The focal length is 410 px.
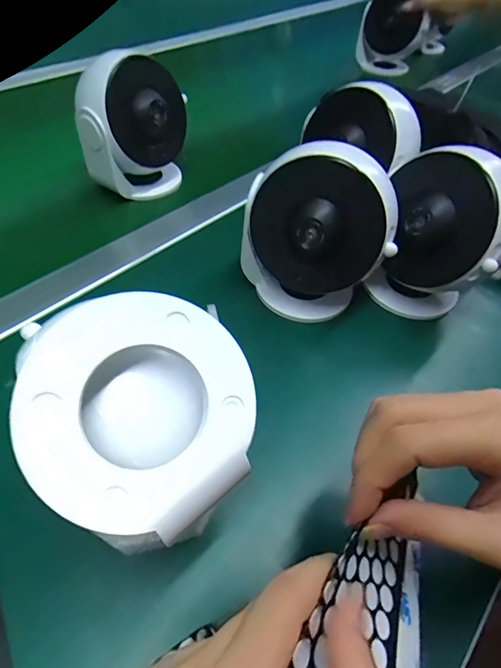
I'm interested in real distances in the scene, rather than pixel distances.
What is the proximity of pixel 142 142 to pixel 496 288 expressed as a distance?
1.201ft

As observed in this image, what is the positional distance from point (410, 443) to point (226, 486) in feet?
0.239

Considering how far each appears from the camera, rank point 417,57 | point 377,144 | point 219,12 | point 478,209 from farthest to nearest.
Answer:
point 219,12 → point 417,57 → point 377,144 → point 478,209

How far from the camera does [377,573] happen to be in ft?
0.569

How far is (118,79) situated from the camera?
362 millimetres

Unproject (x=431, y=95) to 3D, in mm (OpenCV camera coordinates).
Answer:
(278, -368, 625)

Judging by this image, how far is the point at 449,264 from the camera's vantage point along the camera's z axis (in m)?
0.295

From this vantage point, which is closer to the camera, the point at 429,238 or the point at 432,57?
the point at 429,238

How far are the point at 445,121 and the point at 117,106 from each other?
1.091 feet

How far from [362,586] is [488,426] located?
81mm

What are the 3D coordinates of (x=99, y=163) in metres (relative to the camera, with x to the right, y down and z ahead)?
(-0.149, -0.170, 0.403)

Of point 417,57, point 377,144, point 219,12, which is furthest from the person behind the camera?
point 219,12

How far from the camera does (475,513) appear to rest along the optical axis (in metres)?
0.152

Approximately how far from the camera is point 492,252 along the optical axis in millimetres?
289

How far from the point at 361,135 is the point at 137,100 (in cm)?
20.9

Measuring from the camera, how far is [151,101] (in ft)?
1.258

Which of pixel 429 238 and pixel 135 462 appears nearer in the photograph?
pixel 135 462

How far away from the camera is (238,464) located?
0.162 m

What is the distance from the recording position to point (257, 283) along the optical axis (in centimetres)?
35.3

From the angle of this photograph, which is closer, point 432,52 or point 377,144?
point 377,144

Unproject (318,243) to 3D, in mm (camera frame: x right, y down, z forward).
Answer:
(47, -62, 280)

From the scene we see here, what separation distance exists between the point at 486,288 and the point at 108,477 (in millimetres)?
379

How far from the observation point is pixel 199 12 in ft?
5.887
